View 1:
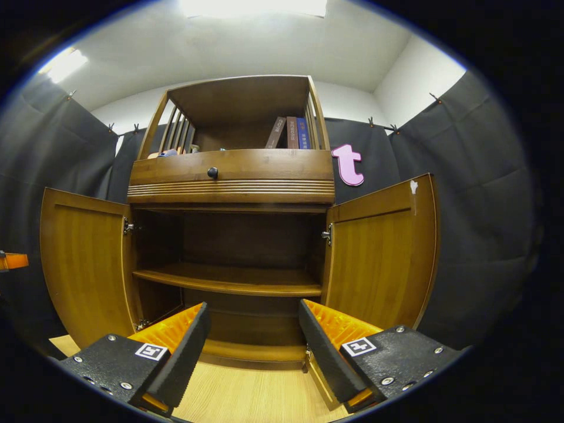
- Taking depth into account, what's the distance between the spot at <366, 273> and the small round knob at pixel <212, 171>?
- about 15.0 inches
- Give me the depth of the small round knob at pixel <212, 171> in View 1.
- about 15.4 inches
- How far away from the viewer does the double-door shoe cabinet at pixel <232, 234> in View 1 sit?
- about 31.2 inches
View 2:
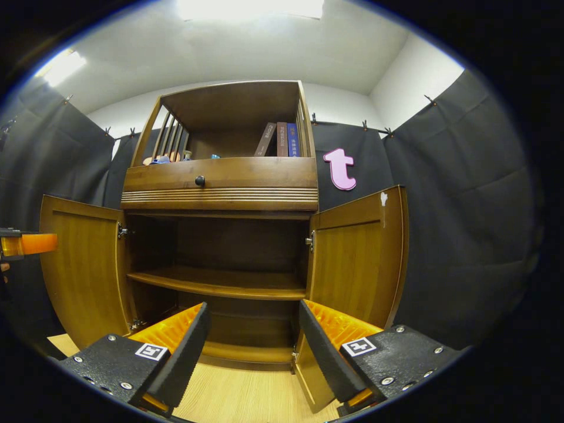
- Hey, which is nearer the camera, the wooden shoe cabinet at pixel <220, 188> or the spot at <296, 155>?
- the wooden shoe cabinet at pixel <220, 188>
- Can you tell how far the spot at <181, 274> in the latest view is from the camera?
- about 21.1 inches
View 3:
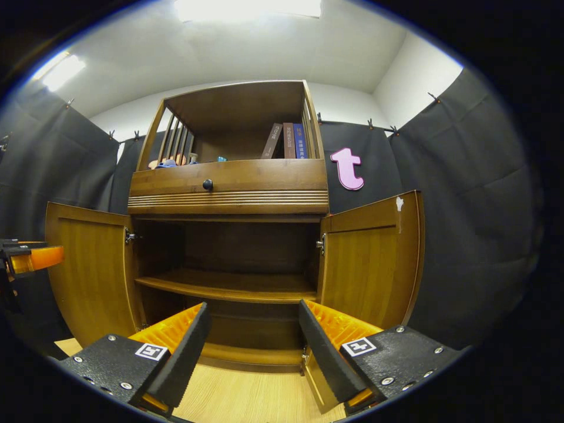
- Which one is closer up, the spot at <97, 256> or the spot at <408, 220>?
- the spot at <408, 220>
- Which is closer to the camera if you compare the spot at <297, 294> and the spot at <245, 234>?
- the spot at <297, 294>
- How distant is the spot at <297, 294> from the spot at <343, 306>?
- about 7.8 inches
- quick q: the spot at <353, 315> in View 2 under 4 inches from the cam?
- nope
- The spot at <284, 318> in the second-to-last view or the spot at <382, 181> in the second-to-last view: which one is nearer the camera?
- the spot at <284, 318> in the second-to-last view
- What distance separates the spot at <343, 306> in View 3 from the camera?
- about 10.7 inches
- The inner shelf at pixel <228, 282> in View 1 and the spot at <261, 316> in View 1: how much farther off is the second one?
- about 12.4 inches
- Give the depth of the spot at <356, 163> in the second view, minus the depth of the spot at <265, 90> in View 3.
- 17.5 inches
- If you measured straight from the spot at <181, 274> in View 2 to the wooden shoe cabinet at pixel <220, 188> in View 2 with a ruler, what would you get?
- about 15.0 inches
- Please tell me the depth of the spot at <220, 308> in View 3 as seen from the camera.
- about 30.4 inches
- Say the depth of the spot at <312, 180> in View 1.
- about 16.2 inches
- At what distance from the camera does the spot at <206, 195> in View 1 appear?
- about 15.6 inches
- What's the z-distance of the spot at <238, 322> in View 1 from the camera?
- about 27.0 inches
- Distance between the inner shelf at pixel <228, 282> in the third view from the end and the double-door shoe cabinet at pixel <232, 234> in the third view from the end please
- about 14.5 inches
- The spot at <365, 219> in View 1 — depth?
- about 10.7 inches
